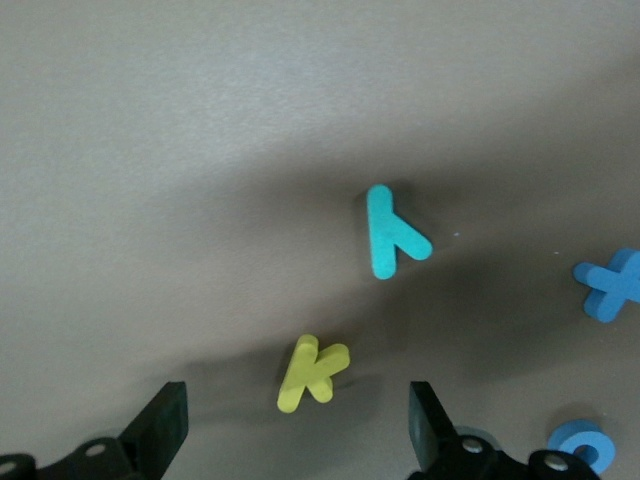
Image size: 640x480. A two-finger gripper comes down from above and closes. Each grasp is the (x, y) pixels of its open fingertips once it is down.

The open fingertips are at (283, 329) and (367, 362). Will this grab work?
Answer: No

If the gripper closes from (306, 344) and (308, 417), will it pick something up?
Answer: No

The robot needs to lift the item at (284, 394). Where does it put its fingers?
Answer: [[272, 360], [353, 387]]

